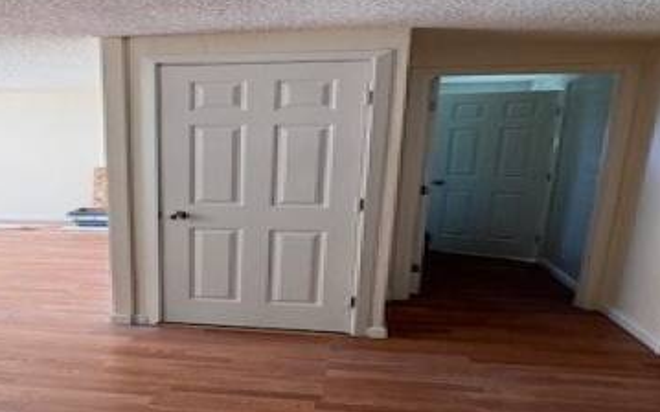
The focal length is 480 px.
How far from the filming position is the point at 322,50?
9.99 feet

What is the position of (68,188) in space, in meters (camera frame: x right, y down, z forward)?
(-3.85, -0.26, 6.26)

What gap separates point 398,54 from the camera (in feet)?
10.3

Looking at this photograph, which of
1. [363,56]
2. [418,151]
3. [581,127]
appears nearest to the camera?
[363,56]

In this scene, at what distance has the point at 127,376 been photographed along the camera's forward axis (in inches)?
99.2

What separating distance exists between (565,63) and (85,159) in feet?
18.2

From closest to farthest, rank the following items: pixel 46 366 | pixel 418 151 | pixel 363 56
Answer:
1. pixel 46 366
2. pixel 363 56
3. pixel 418 151

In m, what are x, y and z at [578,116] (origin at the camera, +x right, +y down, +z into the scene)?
(2.00, -0.81, 5.34)

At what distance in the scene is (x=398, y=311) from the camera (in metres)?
4.10

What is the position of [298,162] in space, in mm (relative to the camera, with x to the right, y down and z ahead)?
(-267, -280, 3193)

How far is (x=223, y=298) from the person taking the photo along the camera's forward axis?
3301 mm

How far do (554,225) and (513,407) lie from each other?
125 inches

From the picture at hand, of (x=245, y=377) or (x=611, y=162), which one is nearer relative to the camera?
(x=245, y=377)

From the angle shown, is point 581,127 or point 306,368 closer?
point 306,368

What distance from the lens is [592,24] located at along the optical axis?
11.1ft

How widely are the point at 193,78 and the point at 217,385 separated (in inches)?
72.9

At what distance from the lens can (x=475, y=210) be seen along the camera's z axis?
6.08 meters

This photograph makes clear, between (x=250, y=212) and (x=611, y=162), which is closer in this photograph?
(x=250, y=212)

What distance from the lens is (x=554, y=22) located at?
3275 millimetres

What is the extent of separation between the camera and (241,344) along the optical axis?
3.11 metres

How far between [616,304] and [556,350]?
0.99m

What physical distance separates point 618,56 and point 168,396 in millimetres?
3774

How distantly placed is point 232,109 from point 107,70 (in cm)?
85
